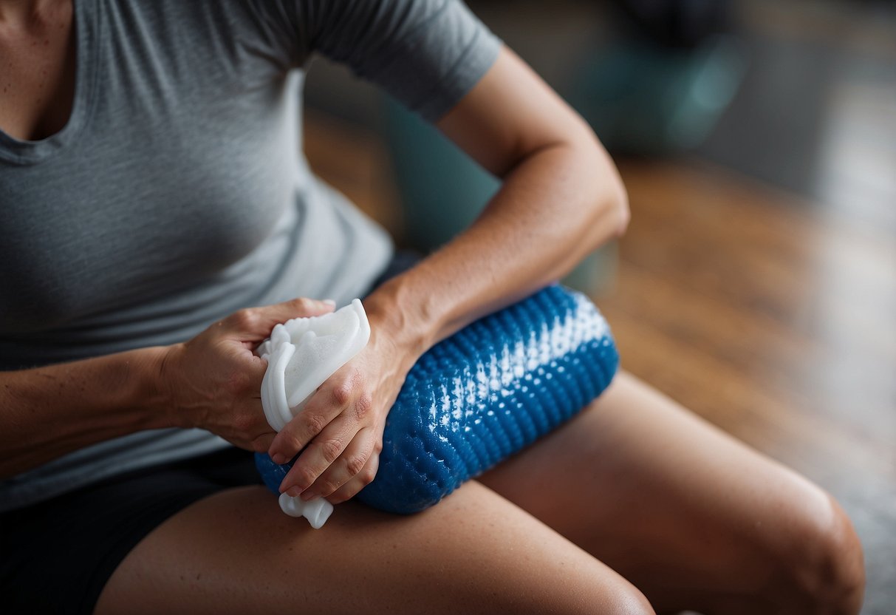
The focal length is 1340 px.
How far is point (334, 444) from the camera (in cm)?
91.6
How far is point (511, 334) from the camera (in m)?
1.035
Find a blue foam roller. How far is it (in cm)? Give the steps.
Pixel: (487, 396)
Endpoints: (274, 491), (602, 318)
Size in the image = sqrt((602 - 274)^2 + (491 - 318)^2) = 371 px
Real size: about 28.0 cm
Distance from the camera = focal length * real size / size in the image = 1340 * 28.0 / 371 = 101.1 cm
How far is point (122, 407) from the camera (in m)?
0.974
